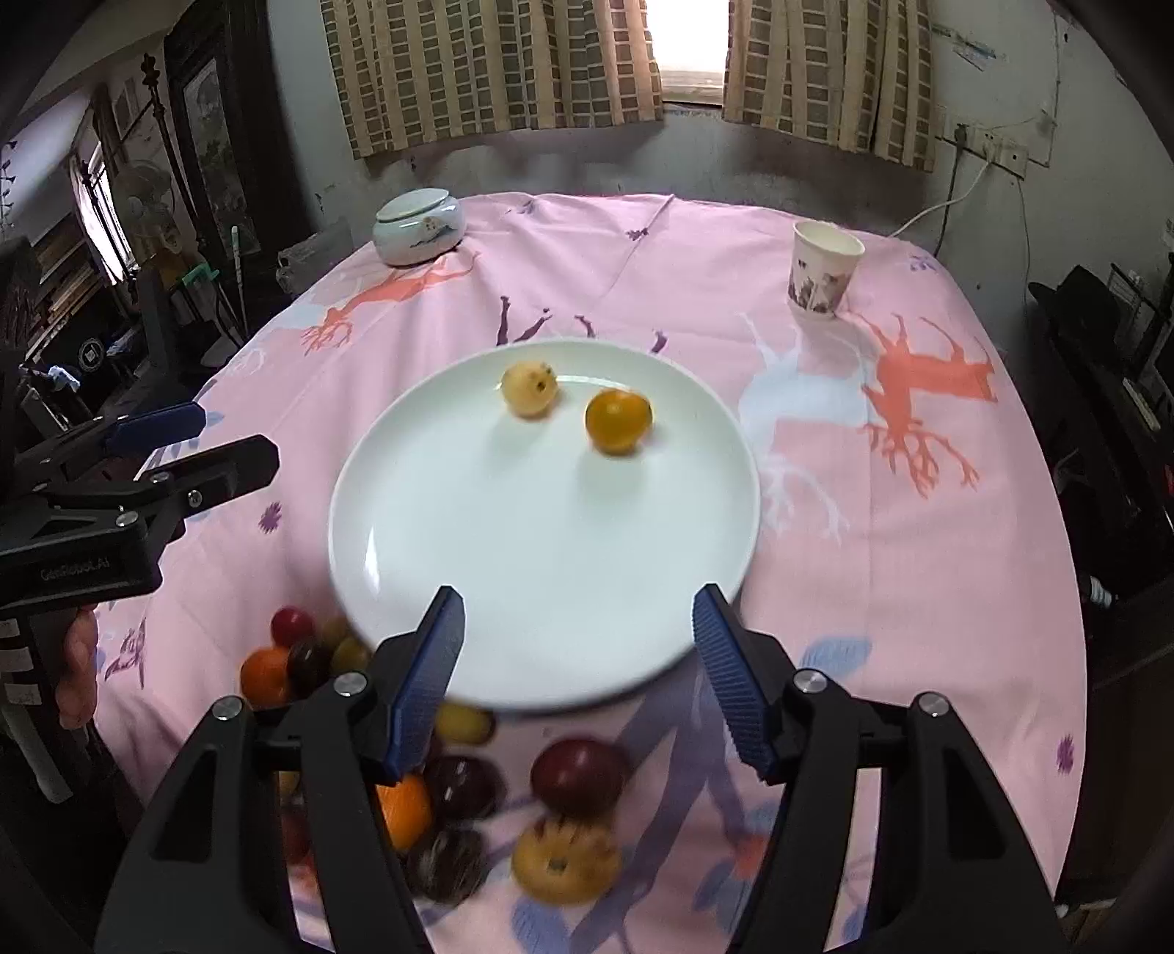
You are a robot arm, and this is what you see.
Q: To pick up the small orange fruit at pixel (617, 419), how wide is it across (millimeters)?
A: 37
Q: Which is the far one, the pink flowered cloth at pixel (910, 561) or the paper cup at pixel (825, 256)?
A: paper cup
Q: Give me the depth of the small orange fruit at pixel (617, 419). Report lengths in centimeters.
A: 27.0
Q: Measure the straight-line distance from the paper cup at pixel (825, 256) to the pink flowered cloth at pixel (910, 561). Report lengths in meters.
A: 0.265
